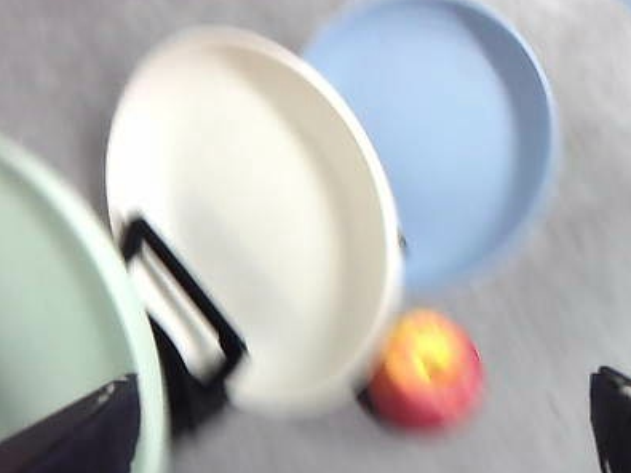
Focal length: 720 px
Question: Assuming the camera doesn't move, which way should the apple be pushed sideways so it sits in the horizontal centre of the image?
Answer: Left.

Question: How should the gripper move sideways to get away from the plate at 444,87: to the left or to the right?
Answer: Left.

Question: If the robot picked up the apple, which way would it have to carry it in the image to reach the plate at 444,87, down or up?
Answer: Up.

